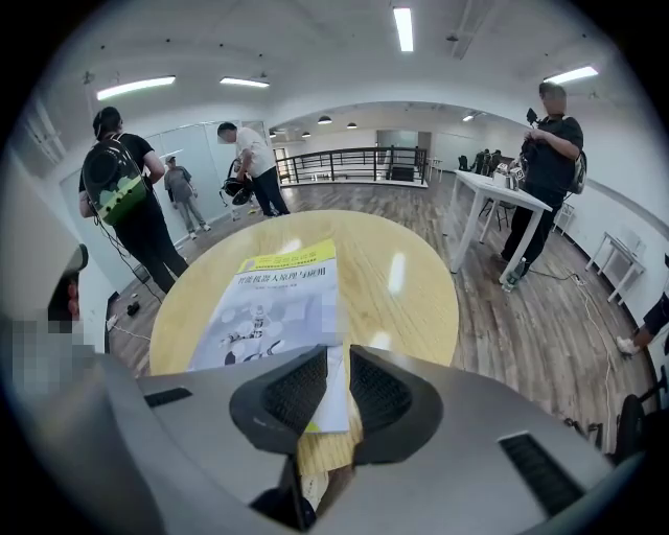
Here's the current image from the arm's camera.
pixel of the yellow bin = No yellow bin in view.
book (x, y) = x=276, y=297
